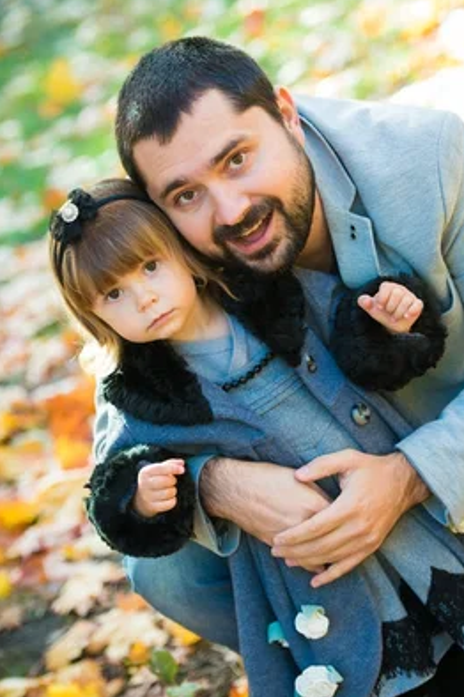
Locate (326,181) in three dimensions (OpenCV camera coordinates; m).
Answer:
(0.18, -0.32, 2.28)

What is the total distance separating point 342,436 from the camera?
223 cm

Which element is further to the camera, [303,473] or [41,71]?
[41,71]

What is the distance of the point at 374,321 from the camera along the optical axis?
217cm

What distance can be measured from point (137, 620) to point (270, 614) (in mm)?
998

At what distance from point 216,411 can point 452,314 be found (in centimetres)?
50

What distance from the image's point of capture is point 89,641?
3.23 metres

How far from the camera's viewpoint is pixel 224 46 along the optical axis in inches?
88.3

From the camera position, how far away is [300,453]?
224 cm

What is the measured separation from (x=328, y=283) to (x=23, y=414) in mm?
2309

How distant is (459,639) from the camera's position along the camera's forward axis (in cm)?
217

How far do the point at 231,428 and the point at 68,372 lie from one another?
7.51 feet

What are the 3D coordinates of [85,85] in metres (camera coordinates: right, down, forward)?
(-0.79, -1.42, 6.54)

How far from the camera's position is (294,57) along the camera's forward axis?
17.2ft

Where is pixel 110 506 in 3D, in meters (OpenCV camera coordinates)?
(-0.22, 0.29, 2.18)

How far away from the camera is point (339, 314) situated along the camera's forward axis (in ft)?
7.26

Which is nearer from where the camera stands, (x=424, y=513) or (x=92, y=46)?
(x=424, y=513)

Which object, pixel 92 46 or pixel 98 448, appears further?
pixel 92 46

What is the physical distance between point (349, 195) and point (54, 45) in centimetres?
544

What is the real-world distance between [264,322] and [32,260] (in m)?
3.27

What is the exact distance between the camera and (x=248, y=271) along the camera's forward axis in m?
2.22
